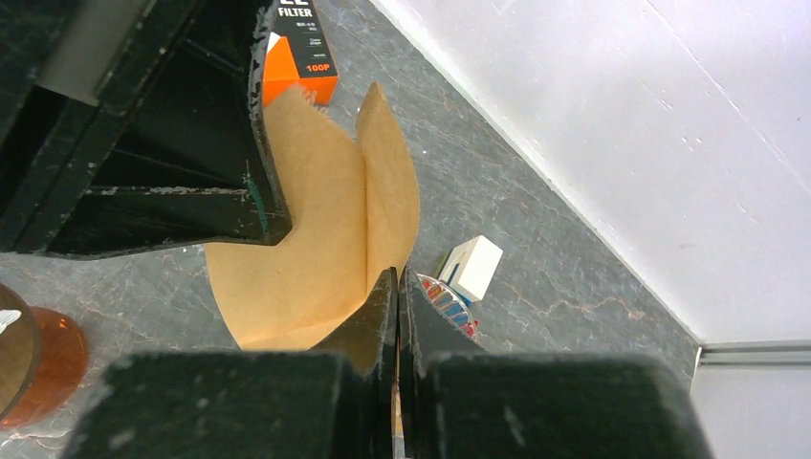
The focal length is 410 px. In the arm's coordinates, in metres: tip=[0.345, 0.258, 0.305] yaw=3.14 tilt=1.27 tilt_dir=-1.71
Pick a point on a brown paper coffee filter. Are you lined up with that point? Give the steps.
Brown paper coffee filter: at (291, 287)
Going straight down, the gripper lands at: (276, 343)
Error right in the image ≈ -0.032 m, after correcting for the viewing angle (in raw pixels, the point is right of the landing spot)
Error up in the image ≈ 0.000 m
Image right, in the arm's axes = (cos(yaw), sin(yaw)) = (cos(3.14), sin(3.14)) = (-1.000, 0.002)
Image up, in the arm's axes = (-sin(yaw), cos(yaw)) = (-0.002, -1.000)
Move = error right × image right + error up × image up = -0.032 × (-1.000, 0.002) + 0.000 × (-0.002, -1.000) = (0.032, 0.000) m
Goal = tip + move = (0.345, 0.258) + (0.032, 0.000) = (0.377, 0.258) m
Distance to move = √(0.032² + 0.000²) = 0.032 m
Lined up (within 0.02 m)? 0.032 ≥ 0.02, so no
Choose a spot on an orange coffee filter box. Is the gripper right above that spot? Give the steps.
Orange coffee filter box: at (299, 62)
Going straight down, the gripper lands at: (276, 343)
Error right in the image ≈ -0.014 m, after correcting for the viewing angle (in raw pixels, the point is right of the landing spot)
Error up in the image ≈ 0.284 m
Image right, in the arm's axes = (cos(yaw), sin(yaw)) = (cos(3.14), sin(3.14)) = (-1.000, 0.002)
Image up, in the arm's axes = (-sin(yaw), cos(yaw)) = (-0.002, -1.000)
Move = error right × image right + error up × image up = -0.014 × (-1.000, 0.002) + 0.284 × (-0.002, -1.000) = (0.013, -0.284) m
Goal = tip + move = (0.345, 0.258) + (0.013, -0.284) = (0.358, -0.026) m
Distance to move = √(0.013² + (-0.284)²) = 0.284 m
Lined up (within 0.02 m)? 0.284 ≥ 0.02, so no
